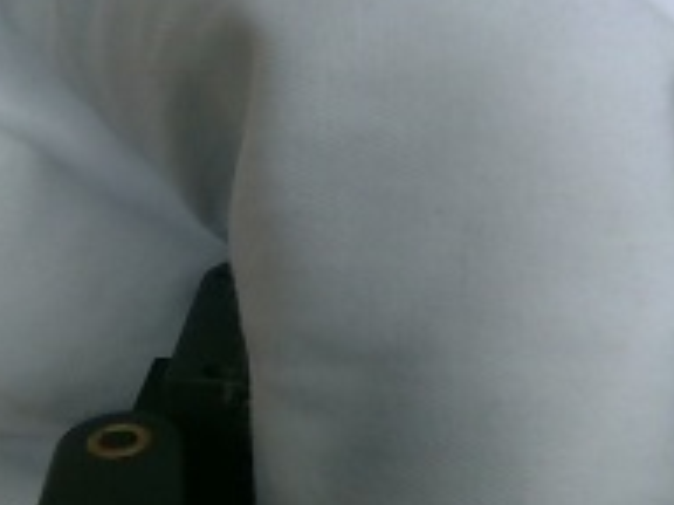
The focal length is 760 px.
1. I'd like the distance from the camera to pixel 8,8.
Roughly 9.7 centimeters.
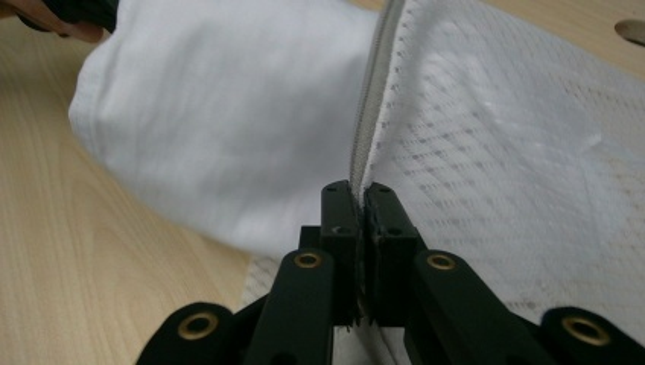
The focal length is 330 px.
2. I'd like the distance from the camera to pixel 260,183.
Roughly 13.8 centimeters.
